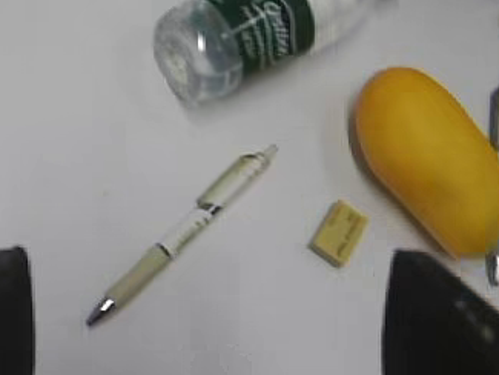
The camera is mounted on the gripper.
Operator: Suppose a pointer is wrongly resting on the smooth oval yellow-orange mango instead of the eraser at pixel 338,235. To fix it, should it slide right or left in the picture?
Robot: Left
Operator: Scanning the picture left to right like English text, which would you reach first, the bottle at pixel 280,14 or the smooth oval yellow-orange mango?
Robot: The bottle
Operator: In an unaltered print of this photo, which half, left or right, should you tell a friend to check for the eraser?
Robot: Right
